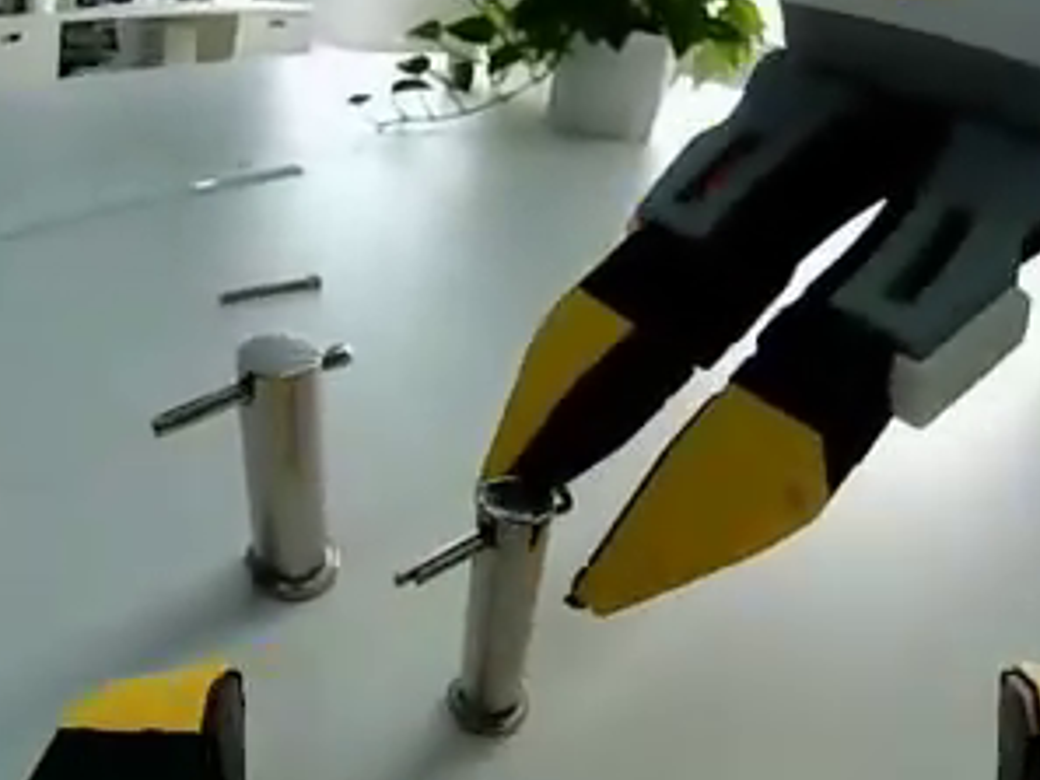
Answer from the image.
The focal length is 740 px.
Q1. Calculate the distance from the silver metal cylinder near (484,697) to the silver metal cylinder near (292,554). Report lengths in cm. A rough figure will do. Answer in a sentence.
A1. I get 6 cm.

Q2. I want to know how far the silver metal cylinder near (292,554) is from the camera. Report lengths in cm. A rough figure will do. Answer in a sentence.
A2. That's 16 cm.

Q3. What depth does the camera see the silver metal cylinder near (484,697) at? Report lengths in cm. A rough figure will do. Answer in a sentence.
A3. Its depth is about 14 cm.

